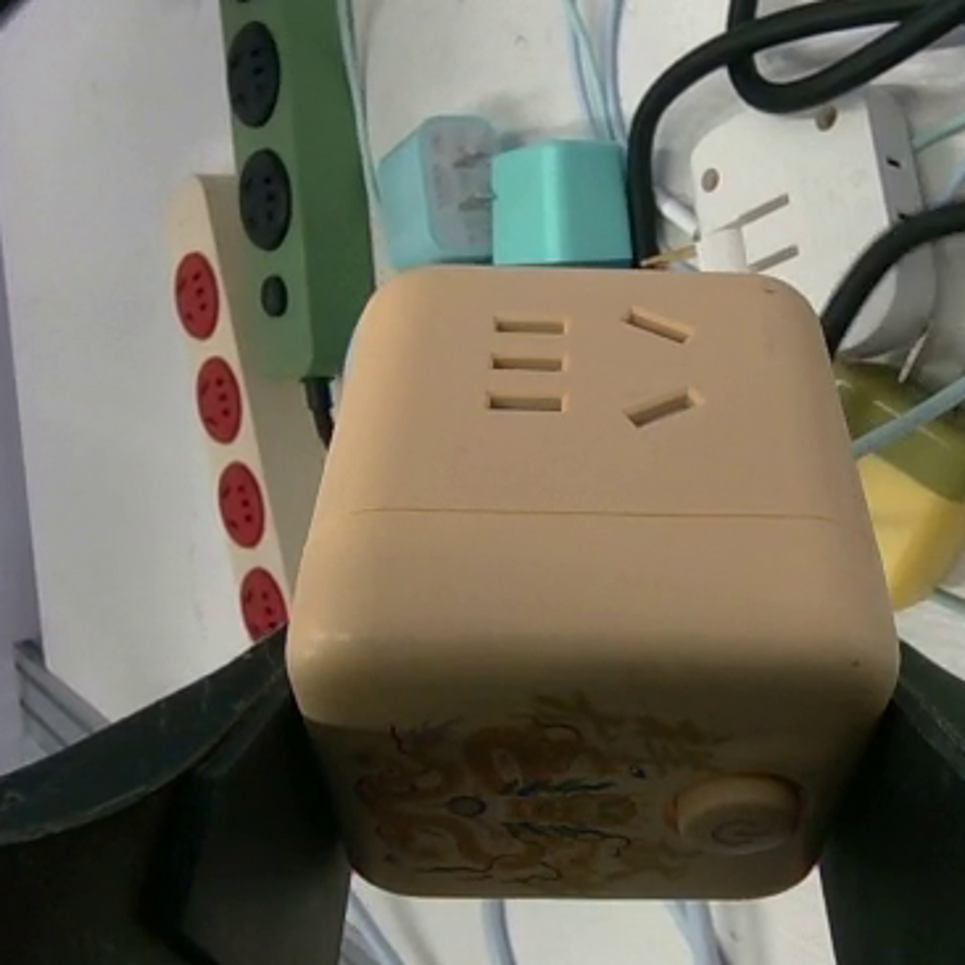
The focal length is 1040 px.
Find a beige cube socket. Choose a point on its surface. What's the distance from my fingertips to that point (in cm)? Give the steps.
Where the fingertips would meet: pixel (588, 605), depth ≈ 14.9 cm
Beige cube socket: pixel (591, 544), depth ≈ 9.6 cm
Forward = object depth - fingertip depth = 9.6 - 14.9 = -5.3 cm
Right of the fingertips ≈ 0.1 cm
Down from the fingertips ≈ -1.2 cm
Straight-line distance = √(forward² + right² + down²) = √((-5.3)² + 0.1² + (-1.2)²) = 5.4 cm
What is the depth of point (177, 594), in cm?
56.2
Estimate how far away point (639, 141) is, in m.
0.273
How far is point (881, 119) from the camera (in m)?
0.226
